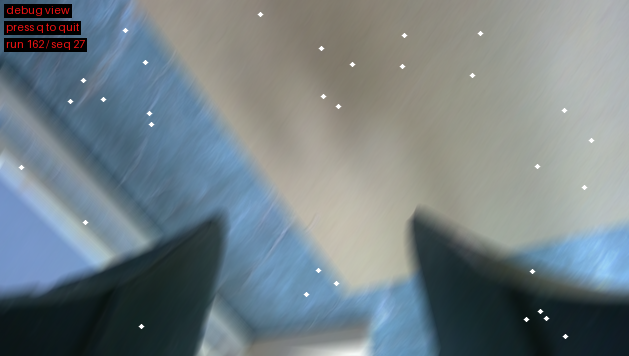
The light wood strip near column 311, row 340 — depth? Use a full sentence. The z-distance from the camera to the light wood strip near column 311, row 340 is 30 cm.
